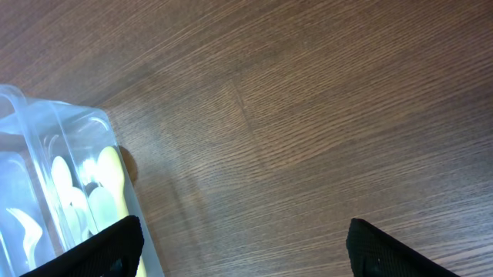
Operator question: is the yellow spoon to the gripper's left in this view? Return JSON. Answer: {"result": true}
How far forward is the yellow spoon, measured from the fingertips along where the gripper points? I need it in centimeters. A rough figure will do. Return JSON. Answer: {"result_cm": 17}
